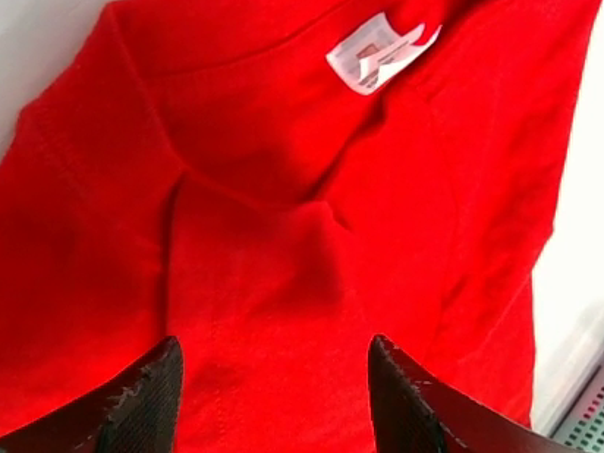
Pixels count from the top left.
**Question:** Locate the white neck label with one point.
**Answer:** <380, 56>

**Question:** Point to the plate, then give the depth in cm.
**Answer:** This image doesn't seem to have a plate in it.

**Question:** Which of the surface at <477, 239> or the red cloth at <289, 219> is the shorter distance from the camera? Use a full sentence.
**Answer:** When the surface at <477, 239> and the red cloth at <289, 219> are compared by distance to the camera, the closer is the red cloth at <289, 219>.

